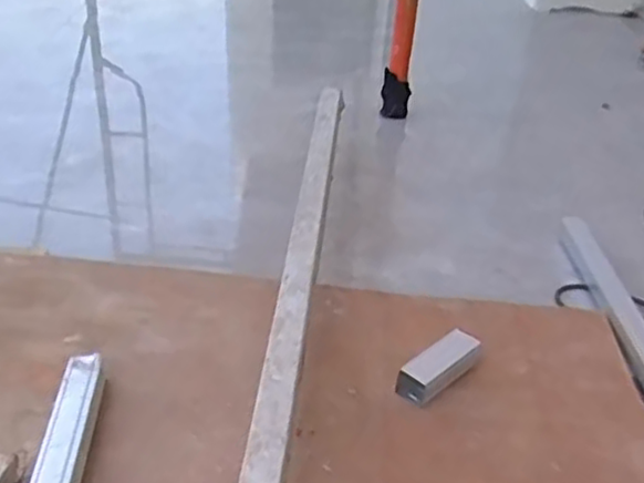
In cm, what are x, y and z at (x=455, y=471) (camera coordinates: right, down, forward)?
(13.3, 22.8, 72.9)

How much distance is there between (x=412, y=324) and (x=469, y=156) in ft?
2.22

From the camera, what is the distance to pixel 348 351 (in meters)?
0.89

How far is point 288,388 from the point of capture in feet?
2.26

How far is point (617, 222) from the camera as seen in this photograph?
128.1 centimetres

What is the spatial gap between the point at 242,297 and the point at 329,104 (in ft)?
1.51

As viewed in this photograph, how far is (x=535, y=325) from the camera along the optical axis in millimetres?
952

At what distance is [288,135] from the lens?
1478 millimetres

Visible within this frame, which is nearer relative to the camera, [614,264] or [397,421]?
[397,421]

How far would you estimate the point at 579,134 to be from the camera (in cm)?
162.8

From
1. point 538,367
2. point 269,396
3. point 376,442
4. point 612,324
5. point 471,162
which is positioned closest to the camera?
point 269,396

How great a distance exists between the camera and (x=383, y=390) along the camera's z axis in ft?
2.73

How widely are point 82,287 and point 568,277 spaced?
0.70 metres

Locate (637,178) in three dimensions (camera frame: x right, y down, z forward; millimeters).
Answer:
(626, -124, 1471)

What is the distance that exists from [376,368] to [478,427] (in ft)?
0.46

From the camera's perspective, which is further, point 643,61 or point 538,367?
point 643,61

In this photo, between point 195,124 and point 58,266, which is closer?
point 58,266

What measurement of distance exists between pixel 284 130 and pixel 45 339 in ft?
2.46

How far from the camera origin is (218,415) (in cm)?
78.7

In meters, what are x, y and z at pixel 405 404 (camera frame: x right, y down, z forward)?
(0.093, 0.182, 0.817)

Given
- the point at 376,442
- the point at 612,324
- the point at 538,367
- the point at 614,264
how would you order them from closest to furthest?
1. the point at 376,442
2. the point at 538,367
3. the point at 612,324
4. the point at 614,264

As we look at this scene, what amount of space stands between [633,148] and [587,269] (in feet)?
1.92

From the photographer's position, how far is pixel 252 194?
133.6 centimetres
